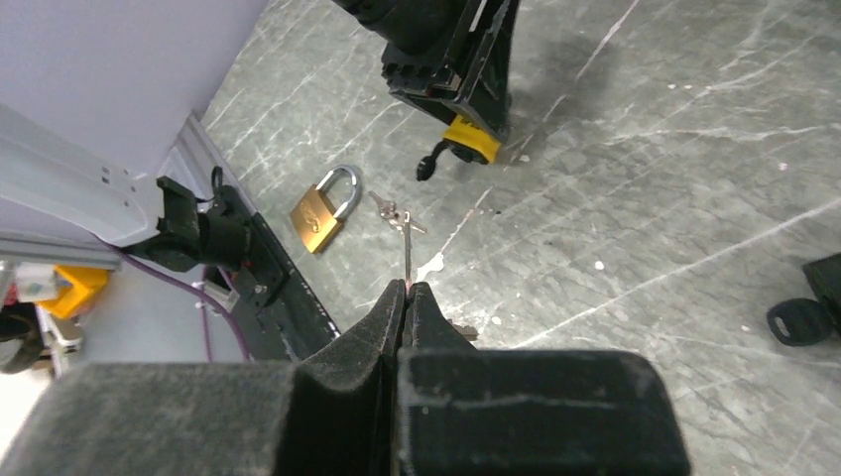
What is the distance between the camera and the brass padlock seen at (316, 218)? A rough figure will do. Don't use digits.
Forty-nine centimetres.
